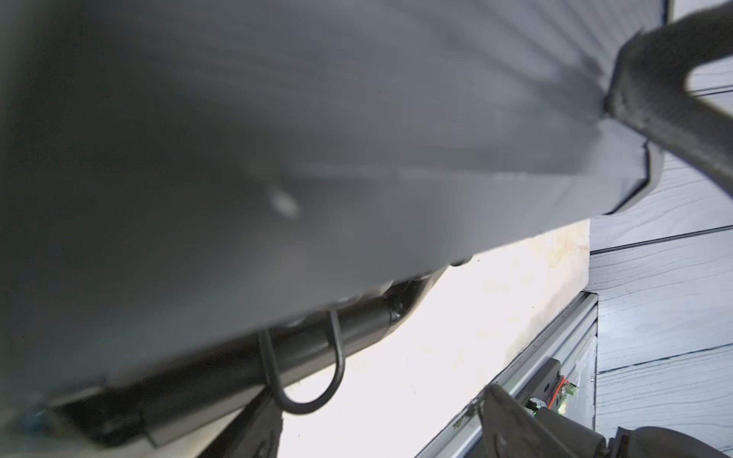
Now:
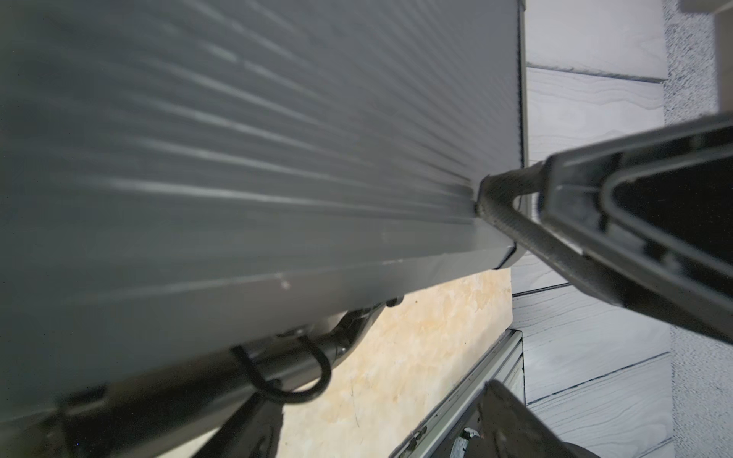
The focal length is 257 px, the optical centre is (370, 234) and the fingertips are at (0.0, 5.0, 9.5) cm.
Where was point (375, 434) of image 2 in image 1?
[432, 401]
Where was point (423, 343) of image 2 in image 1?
[489, 305]
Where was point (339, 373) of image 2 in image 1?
[394, 339]
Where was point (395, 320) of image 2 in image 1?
[459, 279]
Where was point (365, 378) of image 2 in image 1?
[423, 342]
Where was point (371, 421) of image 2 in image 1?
[426, 388]
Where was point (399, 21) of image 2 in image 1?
out of view
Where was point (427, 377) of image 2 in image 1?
[491, 341]
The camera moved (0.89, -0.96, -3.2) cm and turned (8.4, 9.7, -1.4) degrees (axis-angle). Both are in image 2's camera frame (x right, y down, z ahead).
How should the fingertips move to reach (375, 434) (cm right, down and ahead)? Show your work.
Same point in image 1: (432, 401)
Lens distortion: small
Corrected for the turn = (432, 401) rotated by (-8.4, -9.7, 1.4) degrees = (387, 456)
Disparity in y = 456 - 434 = 22 px
Pixels from centre = 456 - 234 = 222 px
Depth = (focal length * move down - pixels from centre * move ahead) / disparity = (257 * (-0.96) - 222 * (-3.2)) / 22 = (-246.72 - (-710.4)) / 22 = 463.68 / 22 = 21.1 cm
Right of the camera ≈ 0.3 cm
Down from the camera ≈ 15.4 cm
Offset = (right, down, depth) - fingertips = (0.3, 15.4, 21.1) - (0.0, 5.0, 9.5) = (0.3, 10.4, 11.6) cm
Between the fingers? no
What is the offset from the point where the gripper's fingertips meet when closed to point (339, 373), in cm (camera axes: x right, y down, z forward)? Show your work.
Same point in image 1: (394, 339)
Lens distortion: small, but non-square pixels can throw off triangulation
Depth by eye ≈ 17.4 cm
Right of the camera ≈ -2.1 cm
Down from the camera ≈ 8.8 cm
Offset = (right, down, depth) - fingertips = (-2.1, 8.8, 17.4) - (0.0, 5.0, 9.5) = (-2.1, 3.8, 7.9) cm
Between the fingers? no
